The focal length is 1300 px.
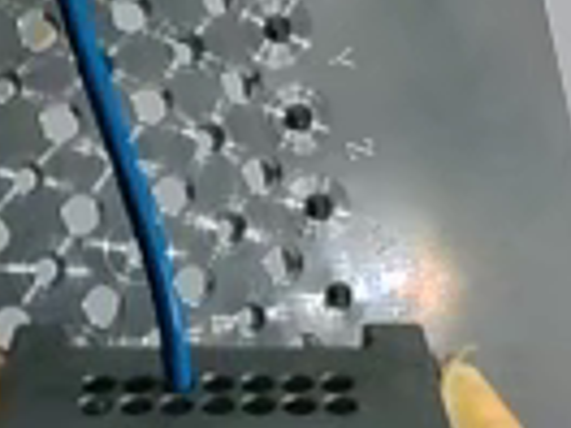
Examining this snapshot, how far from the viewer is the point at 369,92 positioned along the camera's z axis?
287mm

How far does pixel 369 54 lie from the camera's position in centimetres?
28.8

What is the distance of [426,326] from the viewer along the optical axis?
0.949 ft

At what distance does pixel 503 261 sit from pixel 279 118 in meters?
0.060

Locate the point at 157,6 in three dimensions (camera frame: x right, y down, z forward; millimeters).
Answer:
(-27, -44, 277)

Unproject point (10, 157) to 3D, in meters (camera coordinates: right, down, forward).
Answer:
(-0.057, -0.012, 0.269)

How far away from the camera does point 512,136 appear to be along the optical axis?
295mm

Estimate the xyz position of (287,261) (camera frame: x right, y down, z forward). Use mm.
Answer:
(0, 10, 284)

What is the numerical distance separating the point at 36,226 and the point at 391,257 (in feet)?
0.254

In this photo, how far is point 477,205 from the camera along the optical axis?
0.292 meters

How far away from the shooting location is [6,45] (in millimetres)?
269

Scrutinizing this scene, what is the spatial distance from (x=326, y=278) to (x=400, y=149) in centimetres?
3.3

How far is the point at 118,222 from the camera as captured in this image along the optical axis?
273mm

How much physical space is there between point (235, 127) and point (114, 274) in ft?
0.135

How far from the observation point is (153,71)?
0.905ft

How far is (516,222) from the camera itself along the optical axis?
0.964 ft
